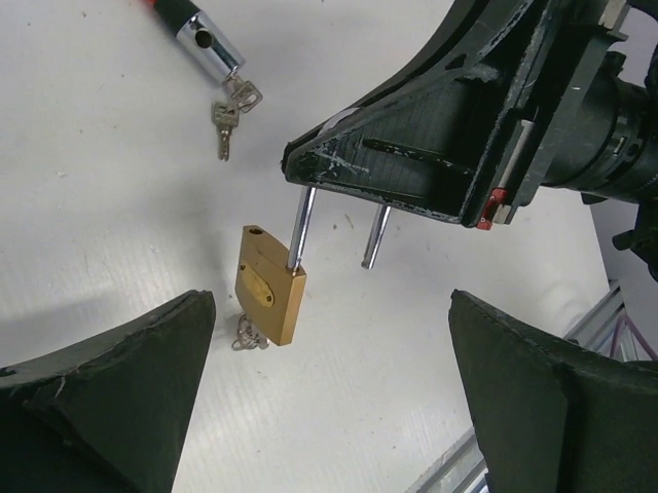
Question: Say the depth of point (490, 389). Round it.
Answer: 4 inches

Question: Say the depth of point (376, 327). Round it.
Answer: 13 inches

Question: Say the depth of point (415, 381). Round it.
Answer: 14 inches

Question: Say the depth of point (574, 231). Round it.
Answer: 23 inches

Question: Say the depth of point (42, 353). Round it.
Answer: 8 inches

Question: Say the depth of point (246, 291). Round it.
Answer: 9 inches

